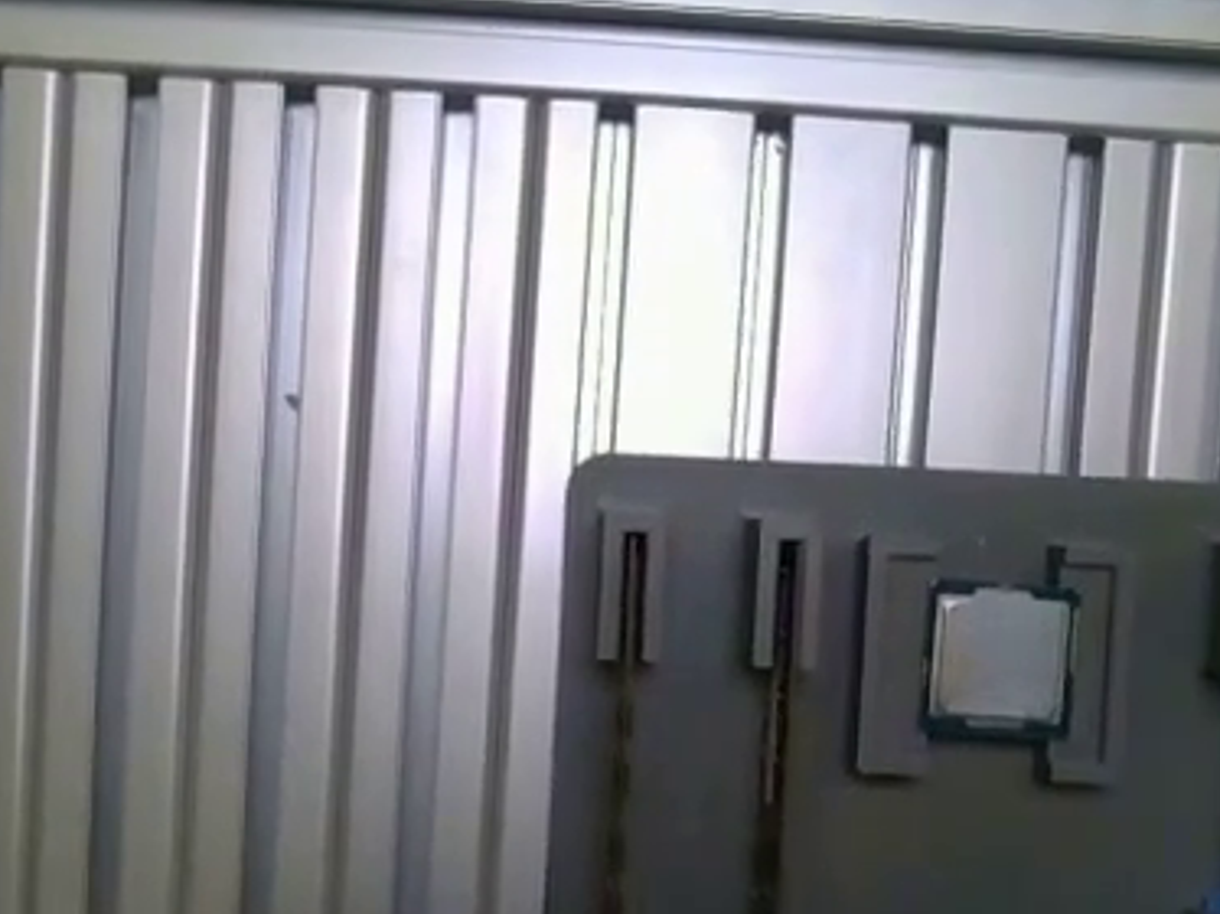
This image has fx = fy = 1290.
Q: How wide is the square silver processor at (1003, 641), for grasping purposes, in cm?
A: 3.3 centimeters
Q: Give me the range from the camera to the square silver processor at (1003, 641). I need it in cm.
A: 30.7 centimeters
